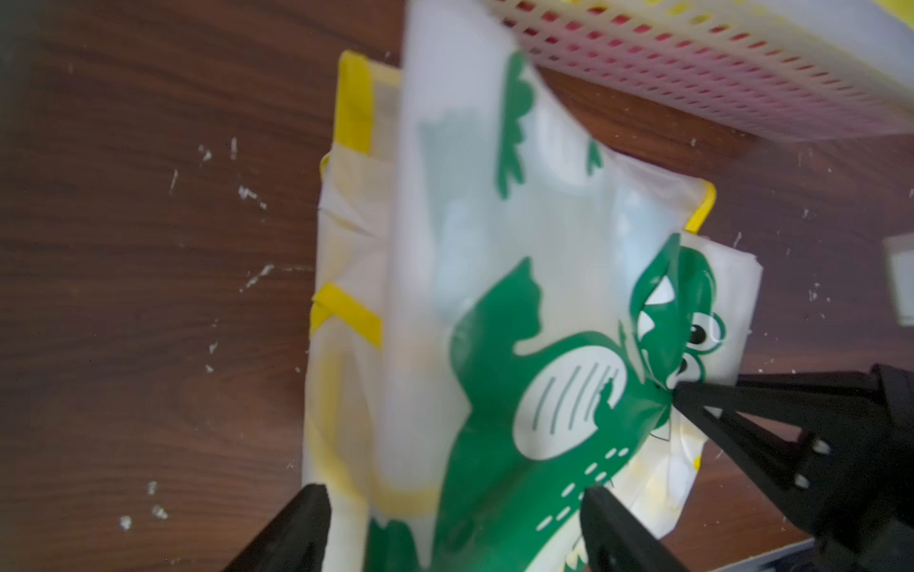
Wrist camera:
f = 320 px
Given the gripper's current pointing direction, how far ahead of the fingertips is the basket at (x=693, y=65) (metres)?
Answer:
About 0.123 m
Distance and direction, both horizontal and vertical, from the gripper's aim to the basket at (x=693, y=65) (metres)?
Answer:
0.113 m right, 0.115 m up
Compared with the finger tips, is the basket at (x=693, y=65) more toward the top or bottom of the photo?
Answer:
Top
